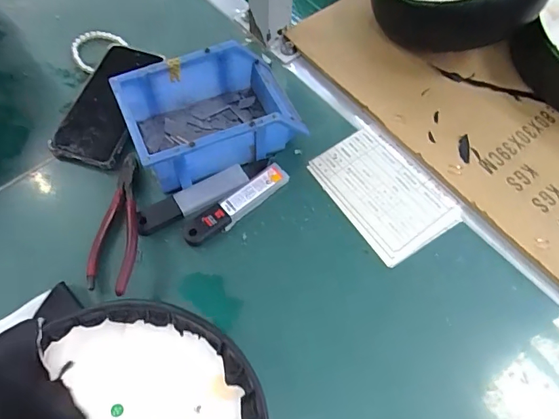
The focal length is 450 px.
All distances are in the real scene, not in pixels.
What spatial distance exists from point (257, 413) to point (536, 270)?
318 millimetres

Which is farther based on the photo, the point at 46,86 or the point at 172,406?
the point at 46,86

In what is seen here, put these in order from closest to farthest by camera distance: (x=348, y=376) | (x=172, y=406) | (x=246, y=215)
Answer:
(x=172, y=406), (x=348, y=376), (x=246, y=215)

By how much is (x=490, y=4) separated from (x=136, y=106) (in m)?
0.405

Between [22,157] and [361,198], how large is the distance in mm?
381

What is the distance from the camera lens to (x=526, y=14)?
0.509m

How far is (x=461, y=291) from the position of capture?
0.457 meters

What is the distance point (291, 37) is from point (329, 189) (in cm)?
22.0

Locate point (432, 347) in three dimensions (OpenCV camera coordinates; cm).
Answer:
(14.7, 13.3, 43.4)

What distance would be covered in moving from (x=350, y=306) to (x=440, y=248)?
11.6 centimetres

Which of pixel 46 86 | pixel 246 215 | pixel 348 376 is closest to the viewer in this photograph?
pixel 348 376

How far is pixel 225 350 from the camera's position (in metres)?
0.366

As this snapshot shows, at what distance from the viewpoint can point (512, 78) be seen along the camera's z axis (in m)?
0.571

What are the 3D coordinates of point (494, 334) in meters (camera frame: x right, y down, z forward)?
(0.206, 0.120, 0.434)

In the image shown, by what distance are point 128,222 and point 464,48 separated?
17.74 inches

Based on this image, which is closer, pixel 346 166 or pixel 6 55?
pixel 346 166

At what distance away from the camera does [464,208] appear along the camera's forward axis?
0.496 meters

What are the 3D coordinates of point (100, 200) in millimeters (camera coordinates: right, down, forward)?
(-201, -11, 508)

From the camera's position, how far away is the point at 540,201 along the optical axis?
1.617 ft

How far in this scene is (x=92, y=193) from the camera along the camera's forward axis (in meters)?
0.508

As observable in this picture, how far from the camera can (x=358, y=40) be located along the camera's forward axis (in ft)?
1.931

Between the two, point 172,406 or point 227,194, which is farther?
point 227,194

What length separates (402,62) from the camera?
1.900 ft
